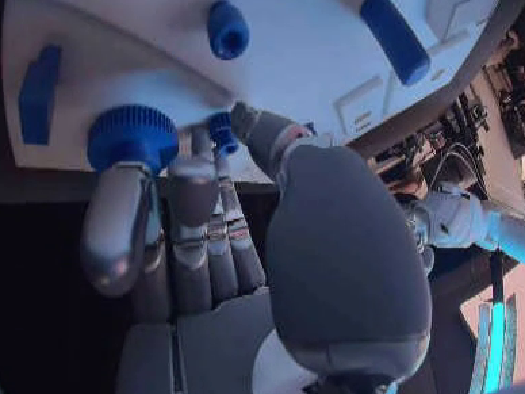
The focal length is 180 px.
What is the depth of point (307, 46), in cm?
8.5
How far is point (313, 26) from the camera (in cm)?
7.2
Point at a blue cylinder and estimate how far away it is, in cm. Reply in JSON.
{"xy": [227, 31], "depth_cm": 4.9}
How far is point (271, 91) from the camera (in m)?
0.113
